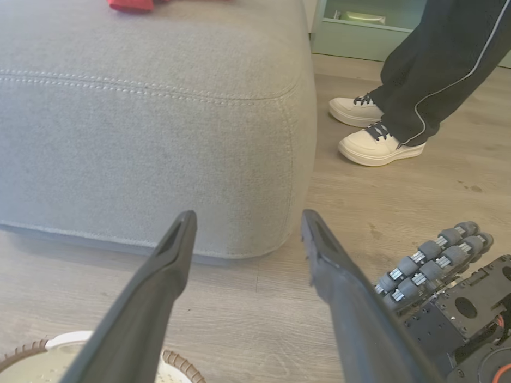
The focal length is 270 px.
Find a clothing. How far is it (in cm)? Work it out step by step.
Position in the image: (455, 47)
Edge pixels: (420, 23), (485, 79)
Apparent size = sqrt((485 - 420)**2 + (79 - 23)**2) = 86 px
True size ~ 18.6 cm
Distance = focal length * true size / apparent size = 270 * 18.6 / 86 = 58.4 cm
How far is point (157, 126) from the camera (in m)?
0.254
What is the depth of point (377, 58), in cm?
143.6
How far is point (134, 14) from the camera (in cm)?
30.4
